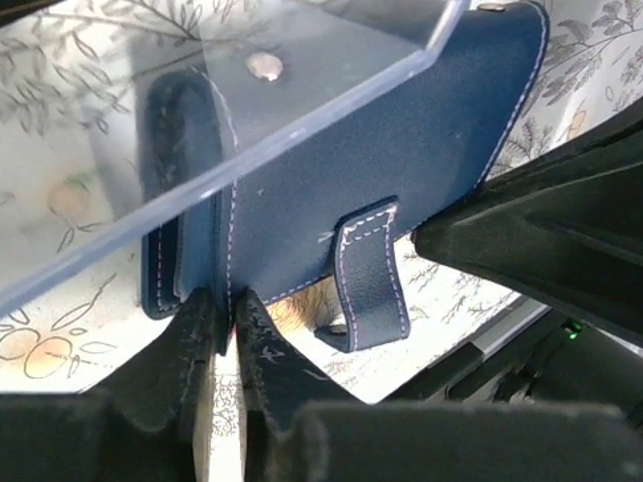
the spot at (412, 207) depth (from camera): 172mm
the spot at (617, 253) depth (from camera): 181mm
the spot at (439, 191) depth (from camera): 176mm
